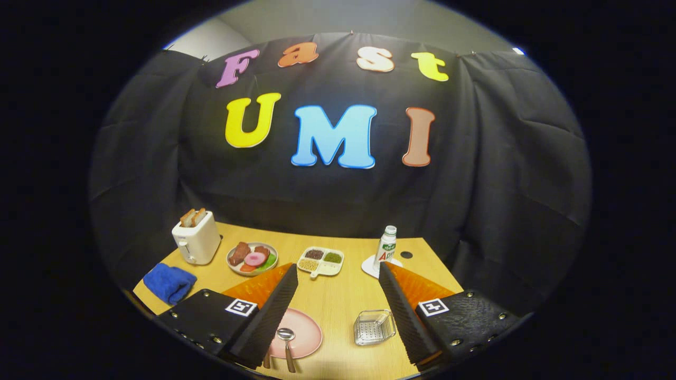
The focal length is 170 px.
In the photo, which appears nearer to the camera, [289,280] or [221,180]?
[289,280]

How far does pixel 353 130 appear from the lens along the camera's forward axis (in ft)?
1.84

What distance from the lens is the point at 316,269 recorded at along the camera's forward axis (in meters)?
0.45

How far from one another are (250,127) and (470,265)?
116.6cm

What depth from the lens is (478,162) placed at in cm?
56.8

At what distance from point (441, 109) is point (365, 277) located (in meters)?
0.77

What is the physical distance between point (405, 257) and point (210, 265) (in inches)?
26.27

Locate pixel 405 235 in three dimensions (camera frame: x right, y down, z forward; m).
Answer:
(0.272, 0.218, 0.684)

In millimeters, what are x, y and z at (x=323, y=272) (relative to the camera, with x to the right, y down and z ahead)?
(-56, 267, 438)

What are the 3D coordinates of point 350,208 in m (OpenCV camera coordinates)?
(0.028, 0.070, 0.639)

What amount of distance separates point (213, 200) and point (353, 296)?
713mm

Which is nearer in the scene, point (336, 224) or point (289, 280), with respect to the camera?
point (289, 280)

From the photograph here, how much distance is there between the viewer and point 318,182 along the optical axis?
607 mm

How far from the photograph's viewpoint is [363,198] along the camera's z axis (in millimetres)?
630

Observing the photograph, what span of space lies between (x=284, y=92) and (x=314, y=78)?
127mm

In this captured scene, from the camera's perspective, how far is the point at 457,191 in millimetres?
620

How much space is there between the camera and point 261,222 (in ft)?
2.11

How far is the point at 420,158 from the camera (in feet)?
1.95

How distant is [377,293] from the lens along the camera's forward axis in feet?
1.21

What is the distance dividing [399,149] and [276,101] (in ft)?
1.66
